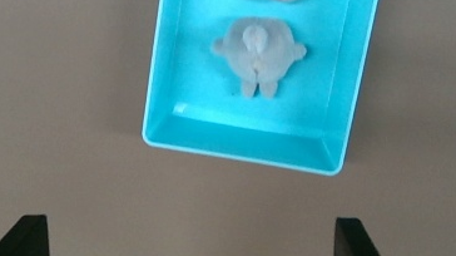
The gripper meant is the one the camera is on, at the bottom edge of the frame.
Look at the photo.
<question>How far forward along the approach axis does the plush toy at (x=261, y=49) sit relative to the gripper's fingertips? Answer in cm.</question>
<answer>~42 cm.</answer>
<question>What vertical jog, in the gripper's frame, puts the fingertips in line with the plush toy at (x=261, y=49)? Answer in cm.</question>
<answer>Up: 4 cm.</answer>
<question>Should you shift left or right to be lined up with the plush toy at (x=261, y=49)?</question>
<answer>Right.</answer>
